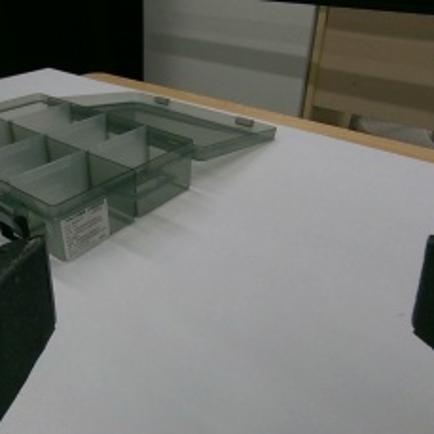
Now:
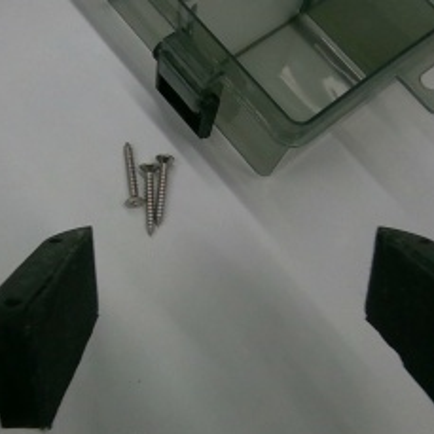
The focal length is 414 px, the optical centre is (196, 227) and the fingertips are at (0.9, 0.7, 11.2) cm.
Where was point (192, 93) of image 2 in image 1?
[10, 218]
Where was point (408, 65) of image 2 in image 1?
[112, 184]
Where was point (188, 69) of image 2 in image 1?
[7, 207]
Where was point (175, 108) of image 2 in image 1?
[7, 237]
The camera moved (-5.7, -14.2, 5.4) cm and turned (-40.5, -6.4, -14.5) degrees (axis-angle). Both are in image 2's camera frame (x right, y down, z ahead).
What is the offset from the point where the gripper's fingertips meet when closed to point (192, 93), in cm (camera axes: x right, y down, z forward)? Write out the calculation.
In image 1: (10, 218)
Lens distortion: small
Without the rotation = (10, 218) rotated by (40.5, 6.4, 14.5) degrees = (62, -195)
Parallax in y = -195 - 93 = -288 px
Pixels from centre = -195 - 227 = -422 px
Depth = (focal length * move down - pixels from centre * move ahead) / parallax = (414 * (-14.2) - (-422) * 5.4) / (-288) = (-5878.8 - (-2278.8)) / (-288) = -3600 / (-288) = 12.5 cm
Right of the camera = (x - centre x) * depth / focal length = (192 - 196) * 12.5 / 414 = -0.1 cm
Down from the camera = (y - centre y) * depth / focal length = (93 - 227) * 12.5 / 414 = -4.0 cm
Offset = (right, down, depth) - fingertips = (-0.1, -4.0, 12.5) - (0.9, 0.7, 11.2) = (-1.0, -4.7, 1.3) cm
If I closed now, would that point be between the fingertips? no
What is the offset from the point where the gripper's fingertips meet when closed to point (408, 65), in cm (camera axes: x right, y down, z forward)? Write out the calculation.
In image 1: (112, 184)
Lens distortion: small
Without the rotation = (112, 184) rotated by (40.5, 6.4, 14.5) degrees = (203, -227)
Parallax in y = -227 - 65 = -292 px
Pixels from centre = -227 - 227 = -454 px
Depth = (focal length * move down - pixels from centre * move ahead) / parallax = (414 * (-14.2) - (-454) * 5.4) / (-292) = (-5878.8 - (-2451.6)) / (-292) = -3427.2 / (-292) = 11.7 cm
Right of the camera = (x - centre x) * depth / focal length = (408 - 196) * 11.7 / 414 = 6.0 cm
Down from the camera = (y - centre y) * depth / focal length = (65 - 227) * 11.7 / 414 = -4.6 cm
Offset = (right, down, depth) - fingertips = (6.0, -4.6, 11.7) - (0.9, 0.7, 11.2) = (5.1, -5.3, 0.5) cm
If I closed now, would that point be between the fingertips? no
